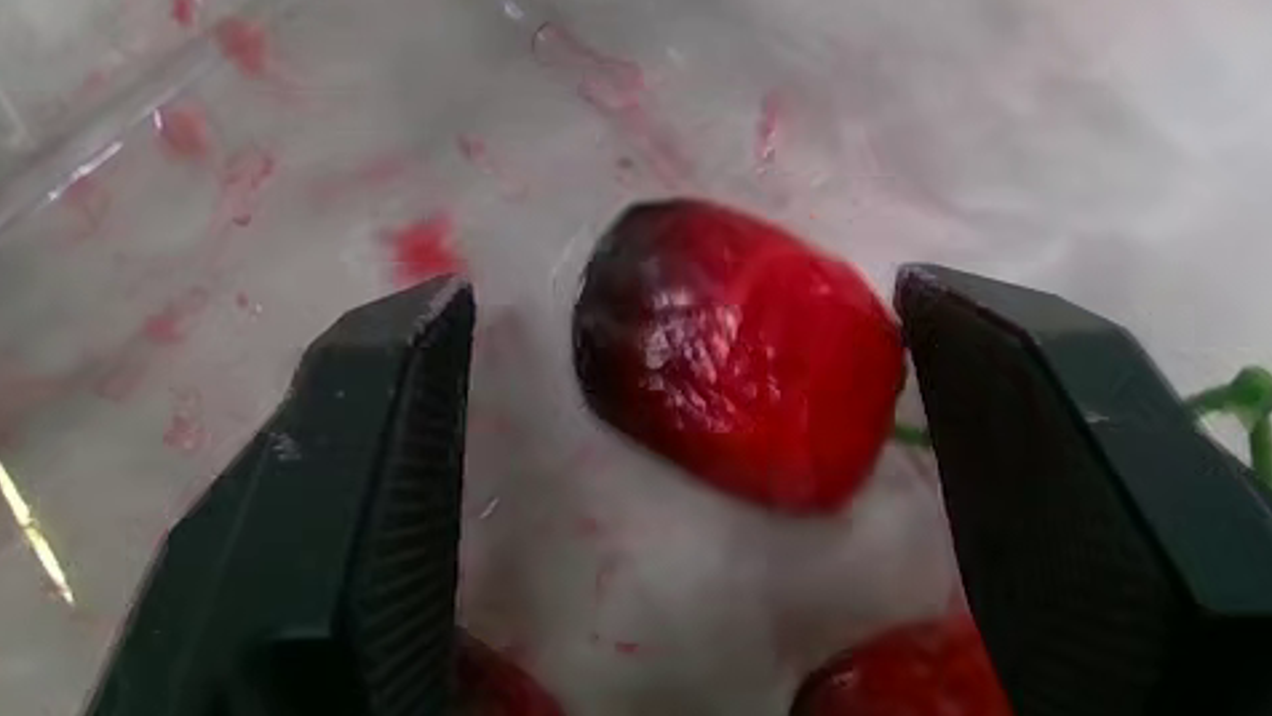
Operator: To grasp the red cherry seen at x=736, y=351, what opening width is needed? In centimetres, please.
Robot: 3.4 centimetres
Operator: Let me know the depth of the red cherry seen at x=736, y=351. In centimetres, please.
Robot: 9.4 centimetres
